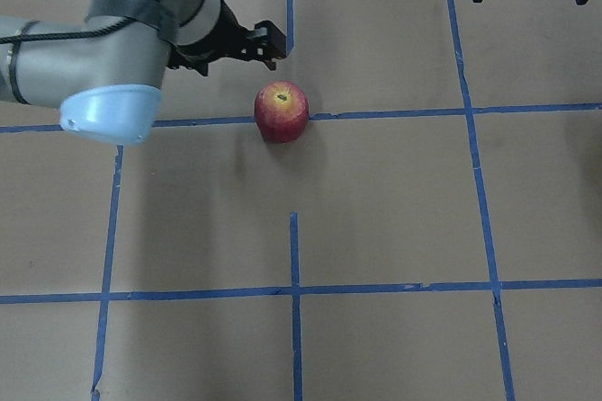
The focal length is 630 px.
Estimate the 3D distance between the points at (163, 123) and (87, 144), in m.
0.110
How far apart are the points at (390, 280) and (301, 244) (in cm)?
11.9
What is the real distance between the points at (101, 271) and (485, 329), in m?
0.481
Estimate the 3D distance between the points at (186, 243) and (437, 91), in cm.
40.6
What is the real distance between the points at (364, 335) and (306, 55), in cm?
39.9
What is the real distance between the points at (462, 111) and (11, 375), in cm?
67.4
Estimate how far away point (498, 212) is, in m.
0.813
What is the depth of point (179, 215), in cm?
83.3
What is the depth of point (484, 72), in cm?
89.9
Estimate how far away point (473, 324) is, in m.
0.759
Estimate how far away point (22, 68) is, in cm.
51.8
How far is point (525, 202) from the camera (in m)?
0.818
